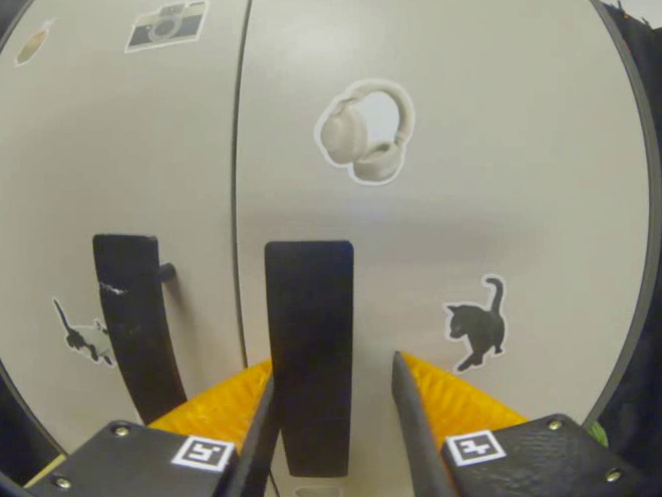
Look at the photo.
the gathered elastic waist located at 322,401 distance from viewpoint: Not in view
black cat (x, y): 475,324
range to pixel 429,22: 12 centimeters
